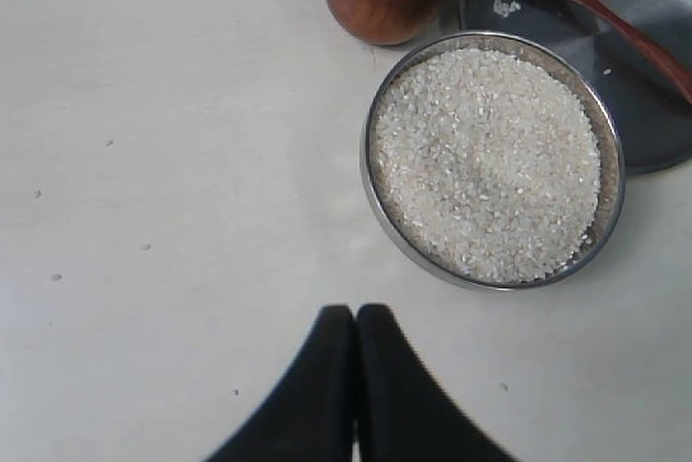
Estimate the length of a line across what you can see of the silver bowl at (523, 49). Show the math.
Actual size ~ 13.8 cm
Opposite edges: (362, 160), (622, 160)
Size in pixels = 622 - 362 = 260 px
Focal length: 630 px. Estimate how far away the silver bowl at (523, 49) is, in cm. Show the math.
Depth = focal length * actual size / size in pixels = 630 * 13.8 / 260 = 33.4 cm
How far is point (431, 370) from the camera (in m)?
0.344
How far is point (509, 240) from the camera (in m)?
0.310
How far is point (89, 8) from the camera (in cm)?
36.9
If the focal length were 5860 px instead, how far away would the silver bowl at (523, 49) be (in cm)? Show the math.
Depth = focal length * actual size / size in pixels = 5860 * 13.8 / 260 = 311.0 cm
